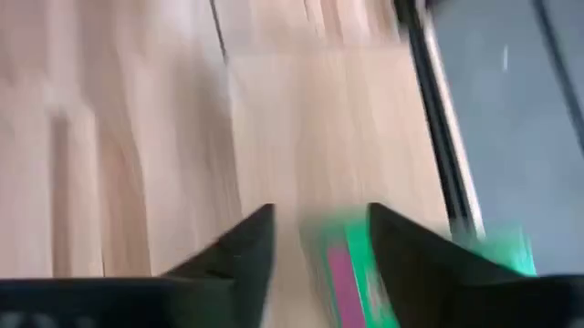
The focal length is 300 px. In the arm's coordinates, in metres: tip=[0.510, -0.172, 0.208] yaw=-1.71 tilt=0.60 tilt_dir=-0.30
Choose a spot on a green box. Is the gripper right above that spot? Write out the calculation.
Green box: pixel (342, 272)
Spot straight below the gripper: (290, 226)
Error right in the image ≈ 0.047 m
Error up in the image ≈ -0.041 m
Image right, in the arm's axes = (cos(yaw), sin(yaw)) = (cos(-1.71), sin(-1.71)) = (-0.139, -0.990)
Image up, in the arm's axes = (-sin(yaw), cos(yaw)) = (0.990, -0.139)
Move = error right · image right + error up · image up = 0.047 · (-0.139, -0.990) + (-0.041) · (0.990, -0.139) = (-0.047, -0.041) m
Target = tip + move = (0.510, -0.172) + (-0.047, -0.041) = (0.463, -0.213) m
Distance to move = √((-0.047)² + (-0.041)²) = 0.062 m
Lined up (within 0.02 m)? 0.062 ≥ 0.02, so no
